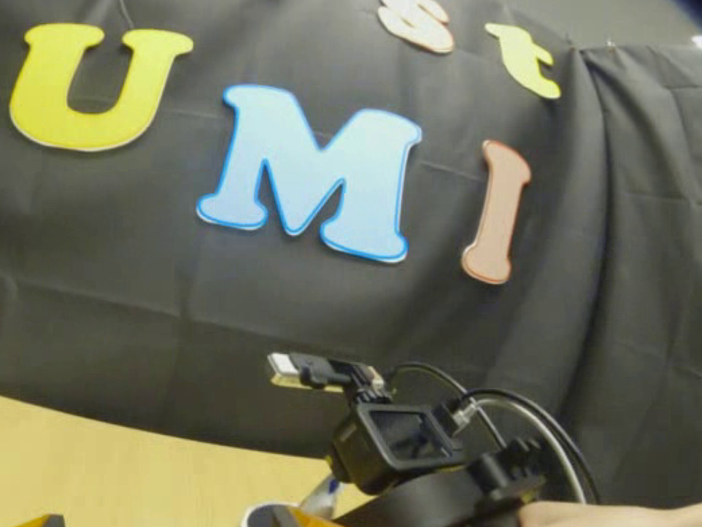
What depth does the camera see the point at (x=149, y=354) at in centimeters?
about 73.5 centimetres
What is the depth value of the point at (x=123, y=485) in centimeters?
about 42.1 centimetres
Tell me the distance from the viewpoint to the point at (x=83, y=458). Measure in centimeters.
about 44.5 centimetres
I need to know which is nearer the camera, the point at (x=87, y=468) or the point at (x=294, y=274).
the point at (x=87, y=468)
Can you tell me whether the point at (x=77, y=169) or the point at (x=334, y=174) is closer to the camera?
the point at (x=77, y=169)
